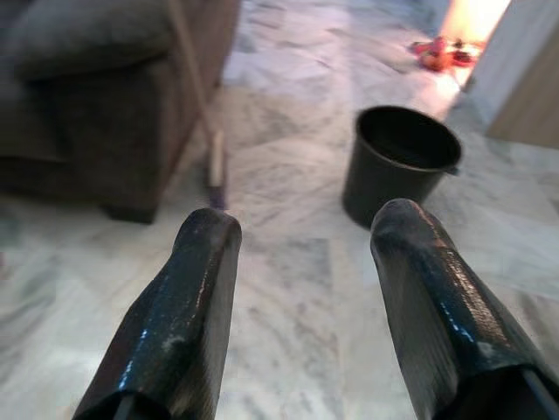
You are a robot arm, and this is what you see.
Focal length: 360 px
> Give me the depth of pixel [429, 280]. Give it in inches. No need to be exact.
3 inches.
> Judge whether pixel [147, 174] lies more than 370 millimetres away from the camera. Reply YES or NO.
YES.
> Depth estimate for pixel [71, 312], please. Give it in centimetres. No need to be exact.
81 centimetres.
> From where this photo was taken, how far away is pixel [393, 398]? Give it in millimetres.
741 millimetres.
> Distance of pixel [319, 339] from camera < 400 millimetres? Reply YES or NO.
NO.
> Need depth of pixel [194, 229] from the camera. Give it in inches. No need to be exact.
3 inches.
